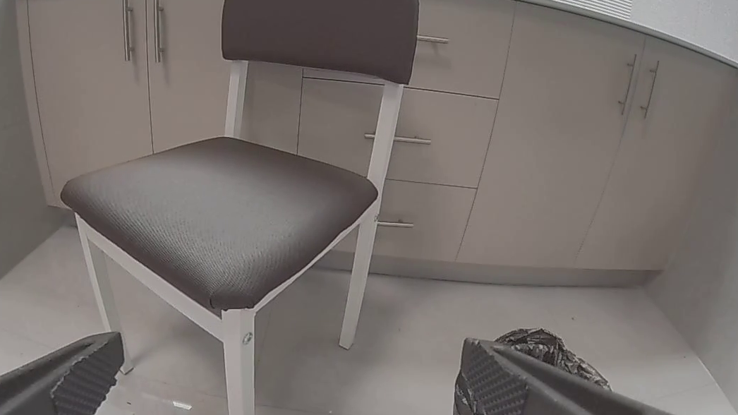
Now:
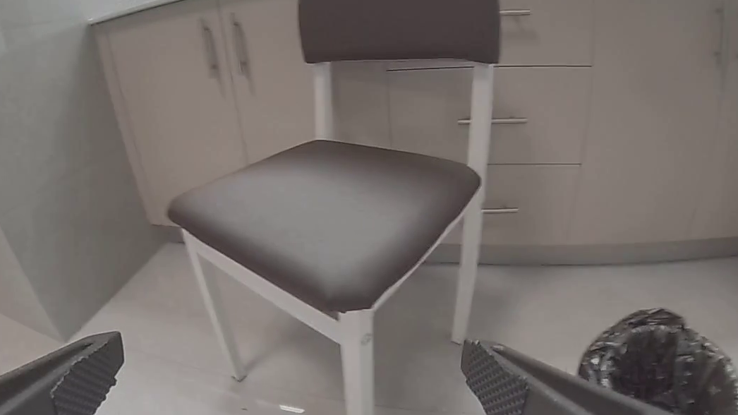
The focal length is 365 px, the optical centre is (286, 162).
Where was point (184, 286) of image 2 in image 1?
[76, 273]
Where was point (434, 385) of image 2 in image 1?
[320, 388]
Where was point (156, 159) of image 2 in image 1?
[61, 137]
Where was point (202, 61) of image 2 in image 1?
[121, 41]
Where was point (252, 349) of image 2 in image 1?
[141, 342]
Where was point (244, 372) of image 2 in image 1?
[131, 365]
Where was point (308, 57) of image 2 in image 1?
[227, 53]
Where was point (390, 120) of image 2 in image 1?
[300, 126]
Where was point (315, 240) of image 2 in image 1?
[206, 235]
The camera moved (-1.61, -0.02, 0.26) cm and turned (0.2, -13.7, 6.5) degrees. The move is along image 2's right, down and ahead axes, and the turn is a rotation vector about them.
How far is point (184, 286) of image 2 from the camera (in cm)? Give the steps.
In image 1: (76, 273)
Lens distortion: too large to triangulate
Depth by eye ≈ 103.1 cm
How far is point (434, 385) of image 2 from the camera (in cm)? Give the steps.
In image 1: (320, 388)
Lens distortion: too large to triangulate
Depth by eye ≈ 63.5 cm
